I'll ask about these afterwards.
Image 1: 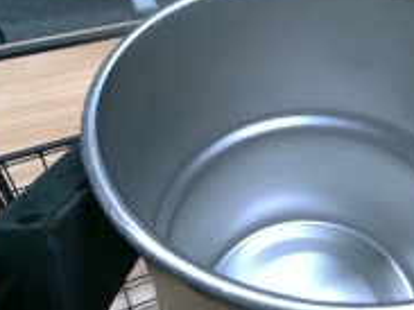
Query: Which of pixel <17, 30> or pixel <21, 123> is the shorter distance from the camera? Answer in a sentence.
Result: Pixel <21, 123> is nearer.
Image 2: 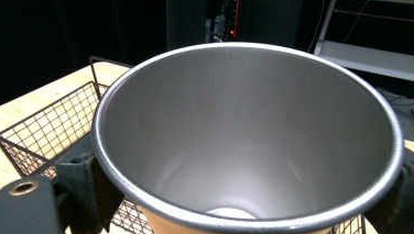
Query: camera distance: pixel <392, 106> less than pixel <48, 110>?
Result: No.
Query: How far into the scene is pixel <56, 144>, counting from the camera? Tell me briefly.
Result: 36.7 cm, roughly.
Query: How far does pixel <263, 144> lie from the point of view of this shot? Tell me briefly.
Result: Depth: 12.1 cm.
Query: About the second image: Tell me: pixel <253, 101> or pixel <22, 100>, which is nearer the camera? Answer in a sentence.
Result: Pixel <253, 101> is in front.
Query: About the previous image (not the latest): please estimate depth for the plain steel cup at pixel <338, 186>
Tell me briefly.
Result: Roughly 11.9 cm from the viewpoint.
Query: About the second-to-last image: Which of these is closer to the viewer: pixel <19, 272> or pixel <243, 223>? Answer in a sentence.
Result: That would be pixel <19, 272>.
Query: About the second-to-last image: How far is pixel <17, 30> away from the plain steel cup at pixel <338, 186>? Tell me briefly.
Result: Around 155.6 cm, point to point.
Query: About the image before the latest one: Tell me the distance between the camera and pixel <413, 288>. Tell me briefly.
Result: Estimated at 11.0 cm.
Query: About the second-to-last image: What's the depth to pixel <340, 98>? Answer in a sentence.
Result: Pixel <340, 98> sits about 10.5 cm away.
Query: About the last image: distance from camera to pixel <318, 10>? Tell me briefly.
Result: Depth: 158.8 cm.
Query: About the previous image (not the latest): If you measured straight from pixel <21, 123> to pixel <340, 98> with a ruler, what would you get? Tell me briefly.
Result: Around 24.8 cm.
